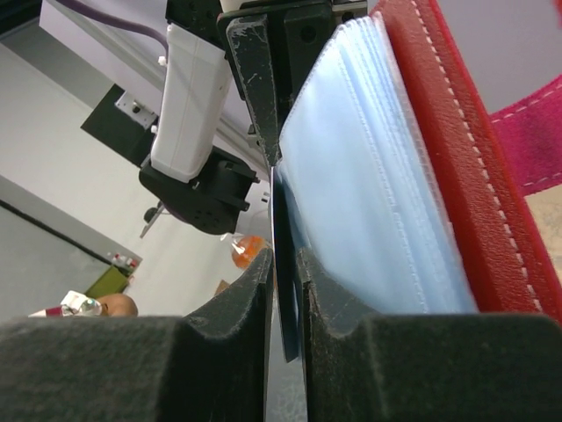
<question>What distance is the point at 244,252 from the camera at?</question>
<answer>~0.864 metres.</answer>
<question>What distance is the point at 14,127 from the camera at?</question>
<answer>~2.438 metres.</answer>
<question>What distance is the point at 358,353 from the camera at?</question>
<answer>~0.039 metres.</answer>
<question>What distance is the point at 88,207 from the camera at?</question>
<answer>~2.552 metres.</answer>
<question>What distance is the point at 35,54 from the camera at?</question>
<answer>~2.694 metres.</answer>
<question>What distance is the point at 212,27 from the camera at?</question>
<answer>~0.257 metres.</answer>
